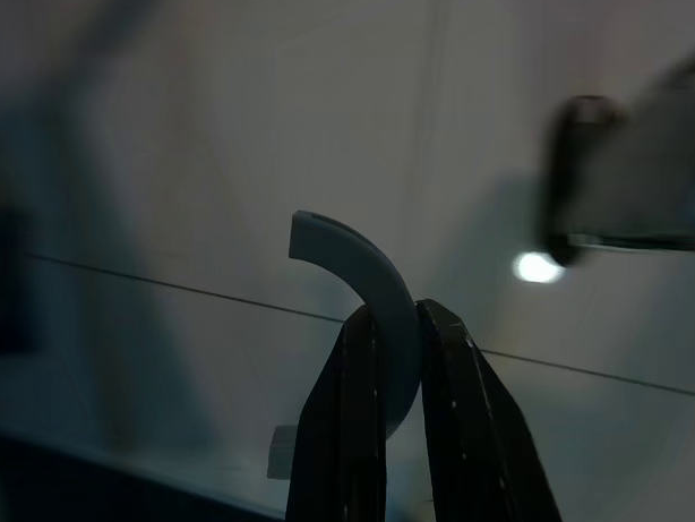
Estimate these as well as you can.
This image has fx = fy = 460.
(1) Please report the distance between the lens and the curved grey plastic strip.
Solution: 9.5 centimeters
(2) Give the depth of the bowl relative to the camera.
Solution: can't see any bowl
